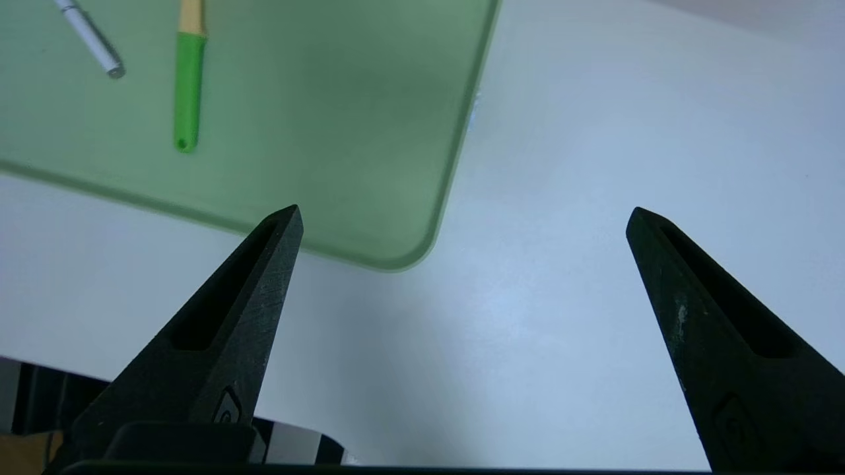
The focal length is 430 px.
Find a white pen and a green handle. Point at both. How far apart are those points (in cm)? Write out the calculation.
White pen: at (77, 20), depth ≈ 27.7 cm
Green handle: at (189, 41), depth ≈ 27.5 cm
Offset across the image ≈ 7.6 cm
Depth offset = 27.7 − 27.5 = 0.2 cm
Total distance = √(offset across the image² + depth offset²) = √(7.6² + 0.2²) = 7.6 cm
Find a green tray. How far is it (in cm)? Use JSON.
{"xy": [341, 76], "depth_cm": 29.2}
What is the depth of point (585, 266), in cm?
31.6
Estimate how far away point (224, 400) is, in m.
0.073
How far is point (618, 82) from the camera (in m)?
0.296
